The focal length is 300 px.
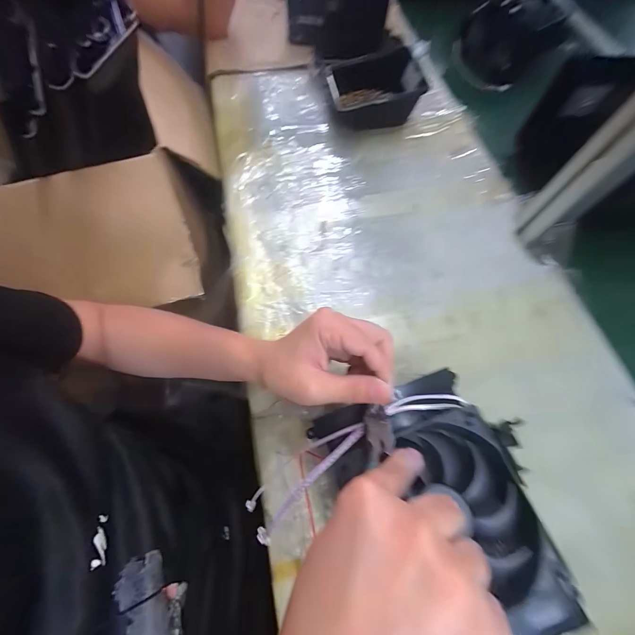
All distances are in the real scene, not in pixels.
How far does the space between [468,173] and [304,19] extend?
0.410 meters

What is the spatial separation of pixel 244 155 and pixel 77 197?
0.231 metres

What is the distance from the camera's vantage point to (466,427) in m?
0.227

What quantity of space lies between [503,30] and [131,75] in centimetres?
67.8

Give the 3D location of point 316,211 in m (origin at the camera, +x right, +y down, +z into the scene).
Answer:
(-0.002, -0.151, 0.426)

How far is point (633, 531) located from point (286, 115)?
0.671 m

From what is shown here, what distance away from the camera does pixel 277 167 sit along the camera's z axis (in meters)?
0.453

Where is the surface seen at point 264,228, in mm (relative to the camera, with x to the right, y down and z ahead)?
(-72, -121, 406)

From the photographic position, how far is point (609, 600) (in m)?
0.261

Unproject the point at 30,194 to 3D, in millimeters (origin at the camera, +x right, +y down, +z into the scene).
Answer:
(-355, -152, 370)

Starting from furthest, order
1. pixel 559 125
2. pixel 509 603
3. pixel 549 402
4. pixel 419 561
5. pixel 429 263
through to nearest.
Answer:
pixel 559 125 > pixel 429 263 > pixel 549 402 > pixel 509 603 > pixel 419 561

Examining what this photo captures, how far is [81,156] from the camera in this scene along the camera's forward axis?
446 mm

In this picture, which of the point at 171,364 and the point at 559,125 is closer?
the point at 171,364

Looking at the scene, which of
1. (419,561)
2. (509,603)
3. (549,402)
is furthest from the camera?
(549,402)

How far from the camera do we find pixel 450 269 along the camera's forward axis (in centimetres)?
39.2

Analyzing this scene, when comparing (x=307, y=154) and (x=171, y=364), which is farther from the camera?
(x=307, y=154)

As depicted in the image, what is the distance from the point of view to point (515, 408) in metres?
0.316

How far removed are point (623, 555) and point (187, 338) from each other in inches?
18.32

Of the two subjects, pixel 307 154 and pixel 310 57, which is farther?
pixel 310 57

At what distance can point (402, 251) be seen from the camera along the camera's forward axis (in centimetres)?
39.5

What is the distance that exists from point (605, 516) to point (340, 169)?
0.513 meters

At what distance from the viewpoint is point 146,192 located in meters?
0.402

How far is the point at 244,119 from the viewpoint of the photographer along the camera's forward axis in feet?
1.596
